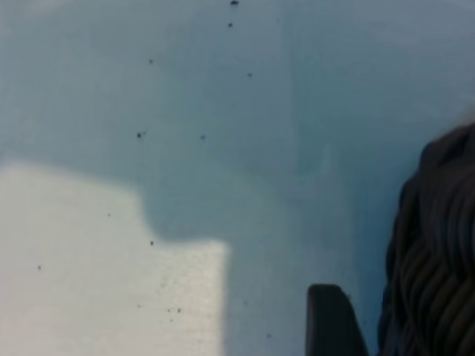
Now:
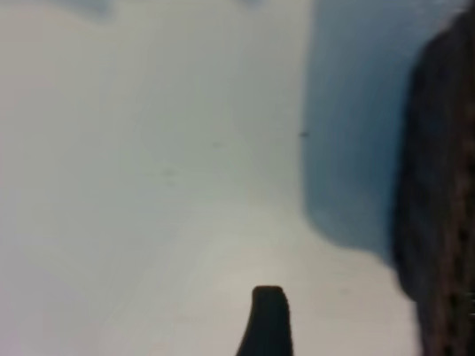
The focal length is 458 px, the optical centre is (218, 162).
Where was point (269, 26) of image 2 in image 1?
out of view
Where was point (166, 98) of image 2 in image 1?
out of view
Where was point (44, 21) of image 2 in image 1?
out of view
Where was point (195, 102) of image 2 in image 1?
out of view
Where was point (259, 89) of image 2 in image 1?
out of view
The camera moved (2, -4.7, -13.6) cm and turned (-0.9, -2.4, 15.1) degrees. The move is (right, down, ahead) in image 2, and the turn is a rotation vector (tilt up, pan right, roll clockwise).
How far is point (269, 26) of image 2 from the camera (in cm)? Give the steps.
In image 1: out of view, so can't triangulate
Depth by eye ≈ 18.6 cm
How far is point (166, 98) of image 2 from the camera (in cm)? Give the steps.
In image 1: out of view, so can't triangulate
Depth by eye ≈ 18.7 cm
